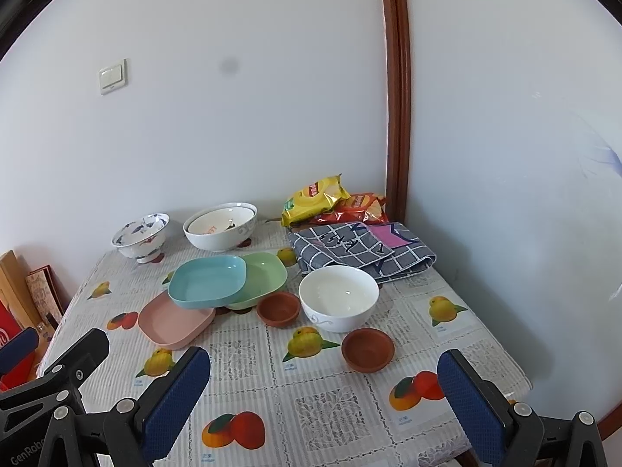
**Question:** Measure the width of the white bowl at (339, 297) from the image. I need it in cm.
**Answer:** 11.7 cm

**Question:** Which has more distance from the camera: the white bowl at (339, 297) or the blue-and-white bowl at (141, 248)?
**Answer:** The blue-and-white bowl

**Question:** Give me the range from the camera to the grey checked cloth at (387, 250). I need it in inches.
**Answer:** 21.4 in

